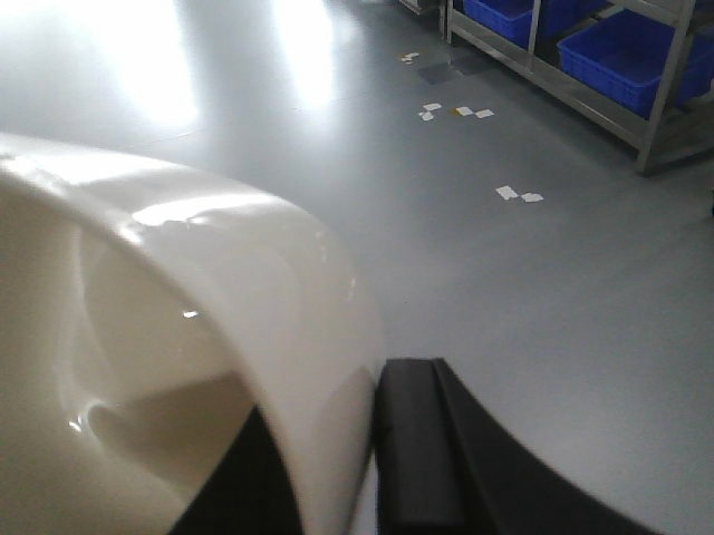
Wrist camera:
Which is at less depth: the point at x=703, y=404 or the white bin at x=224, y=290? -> the white bin at x=224, y=290
